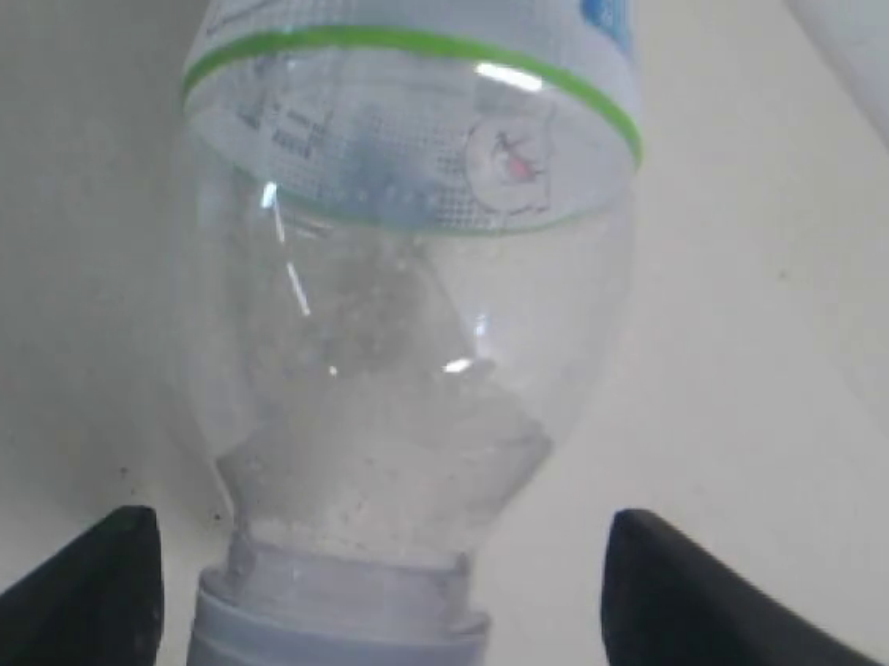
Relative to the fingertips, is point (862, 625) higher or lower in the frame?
lower
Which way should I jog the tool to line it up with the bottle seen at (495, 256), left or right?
right
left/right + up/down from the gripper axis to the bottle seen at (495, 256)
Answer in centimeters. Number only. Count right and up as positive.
2, 3
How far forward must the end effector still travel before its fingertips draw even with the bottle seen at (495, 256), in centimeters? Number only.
6
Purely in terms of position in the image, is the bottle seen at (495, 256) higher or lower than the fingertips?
higher
